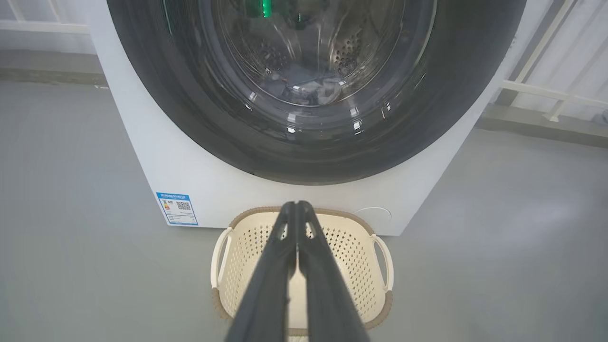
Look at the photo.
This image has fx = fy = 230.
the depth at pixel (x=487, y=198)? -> 73.6 centimeters
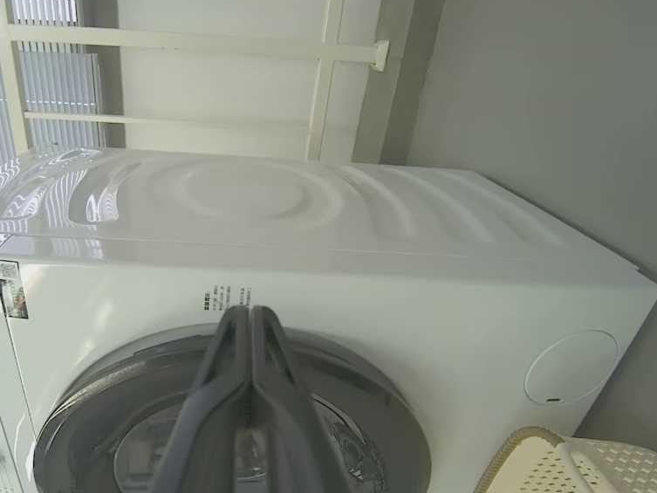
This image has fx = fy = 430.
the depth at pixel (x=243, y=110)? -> 107.0 centimeters
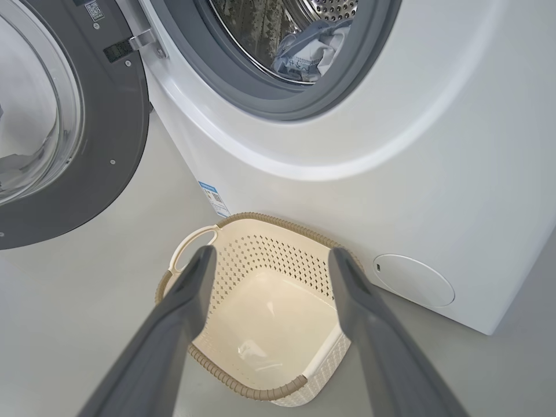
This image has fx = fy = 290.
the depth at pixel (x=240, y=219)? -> 48.6 centimeters
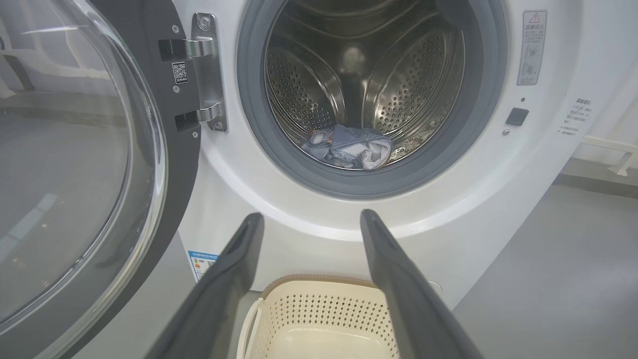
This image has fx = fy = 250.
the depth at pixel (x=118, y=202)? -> 21.3 centimeters
